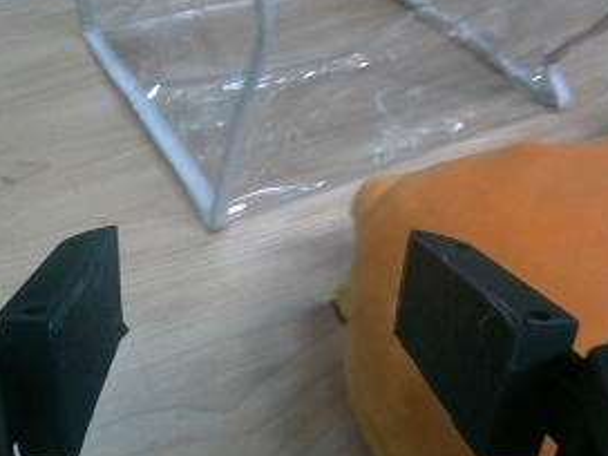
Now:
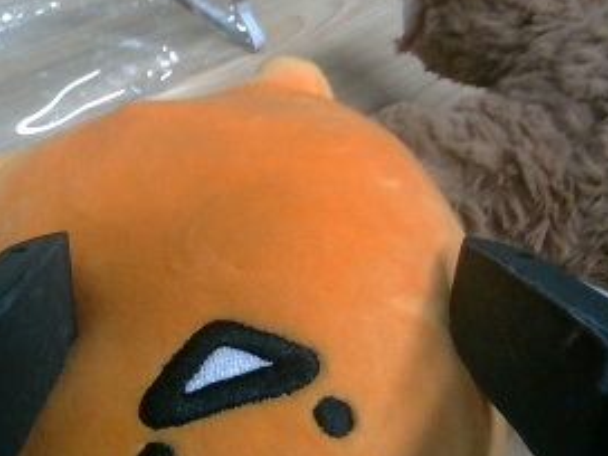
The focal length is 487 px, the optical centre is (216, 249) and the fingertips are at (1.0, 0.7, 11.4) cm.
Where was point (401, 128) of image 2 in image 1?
out of view
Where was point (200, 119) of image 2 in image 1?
[605, 160]
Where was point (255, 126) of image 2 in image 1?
out of view
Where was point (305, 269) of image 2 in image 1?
out of view
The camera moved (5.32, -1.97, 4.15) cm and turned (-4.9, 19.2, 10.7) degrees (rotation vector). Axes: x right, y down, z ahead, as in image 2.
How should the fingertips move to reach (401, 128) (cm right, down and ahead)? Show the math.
Same point in image 1: out of view, so can't triangulate
Depth ≈ 17.1 cm
Right of the camera = (x − centre x) × depth / focal length = (401 − 216) × 17.1 / 487 = 6.5 cm
Down from the camera = (y − centre y) × depth / focal length = (128 − 249) × 17.1 / 487 = -4.2 cm
Offset = (right, down, depth) − fingertips = (6.5, -4.2, 17.1) − (1.0, 0.7, 11.4) = (5.5, -4.9, 5.7) cm
Between the fingers? no
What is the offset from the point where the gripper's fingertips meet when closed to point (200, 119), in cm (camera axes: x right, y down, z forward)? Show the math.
Same point in image 1: (605, 160)
Lens distortion: small
Corrected for the turn = (605, 160) rotated by (4.9, -19.2, -10.7) degrees = (372, 88)
Shift in x = 372 − 200 = 172 px
Pixels from centre = 372 − 216 = 156 px
Depth = (focal length × move right − pixels from centre × move ahead) / shift = (487 × 5.32 − 156 × 4.15) / 172 = (2590.84 − 647.4) / 172 = 1943.44 / 172 = 11.3 cm
Right of the camera = (x − centre x) × depth / focal length = (200 − 216) × 11.3 / 487 = -0.4 cm
Down from the camera = (y − centre y) × depth / focal length = (119 − 249) × 11.3 / 487 = -3.0 cm
Offset = (right, down, depth) − fingertips = (-0.4, -3.0, 11.3) − (1.0, 0.7, 11.4) = (-1.4, -3.7, -0.1) cm
Between the fingers? no
